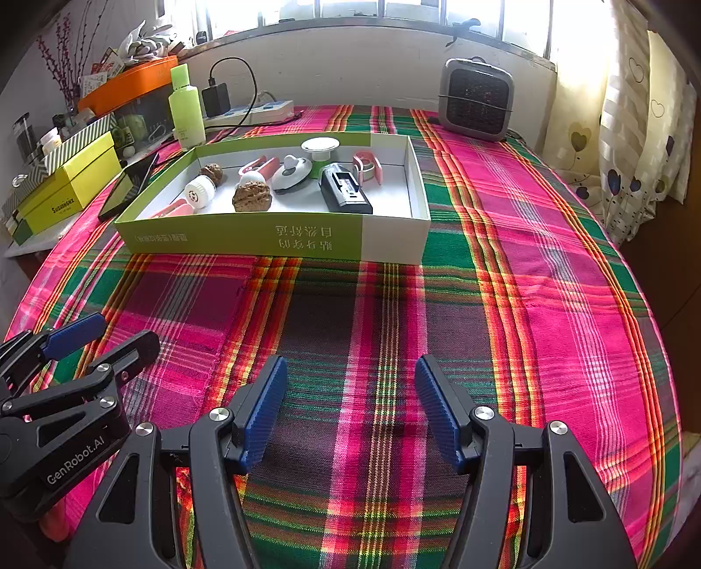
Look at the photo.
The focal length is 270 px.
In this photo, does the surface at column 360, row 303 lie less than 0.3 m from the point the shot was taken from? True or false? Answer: True
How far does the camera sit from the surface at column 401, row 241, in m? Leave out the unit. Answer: 0.151
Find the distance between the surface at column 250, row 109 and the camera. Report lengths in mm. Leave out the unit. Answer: 363
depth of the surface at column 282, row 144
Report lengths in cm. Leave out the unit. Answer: 24.1
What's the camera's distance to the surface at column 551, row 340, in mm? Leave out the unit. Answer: 127
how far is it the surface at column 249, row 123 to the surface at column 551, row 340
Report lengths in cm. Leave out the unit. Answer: 52.0
